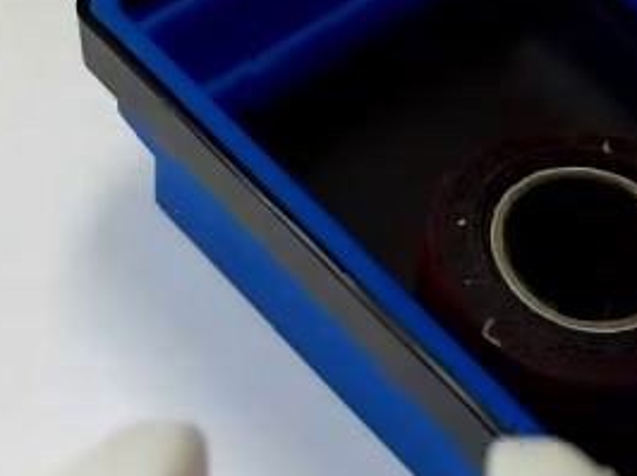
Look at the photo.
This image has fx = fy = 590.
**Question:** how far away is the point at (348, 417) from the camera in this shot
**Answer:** 27 cm

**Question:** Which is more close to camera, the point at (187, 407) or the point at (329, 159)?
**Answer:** the point at (187, 407)

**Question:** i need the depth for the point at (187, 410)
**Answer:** 28 cm

